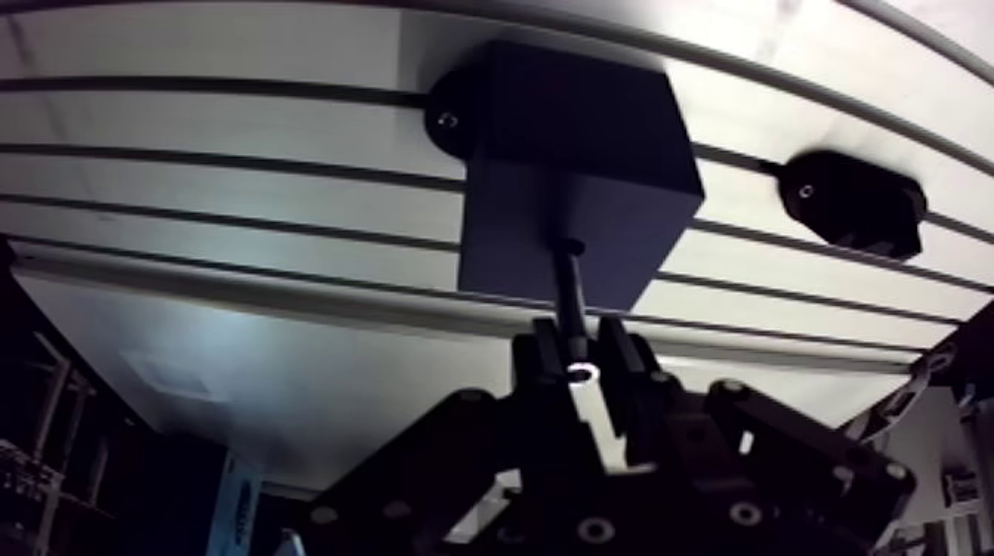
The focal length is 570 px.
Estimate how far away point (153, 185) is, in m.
0.284
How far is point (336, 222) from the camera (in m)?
0.305
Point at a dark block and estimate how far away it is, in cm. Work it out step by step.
Pixel: (582, 172)
Edge pixels: (468, 165), (701, 192)
Size in pixels = sqrt((701 - 468)^2 + (192 - 165)^2) = 235 px
Real size: about 7.8 cm
Depth = focal length * real size / size in pixels = 570 * 7.8 / 235 = 18.9 cm
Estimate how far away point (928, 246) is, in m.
0.282
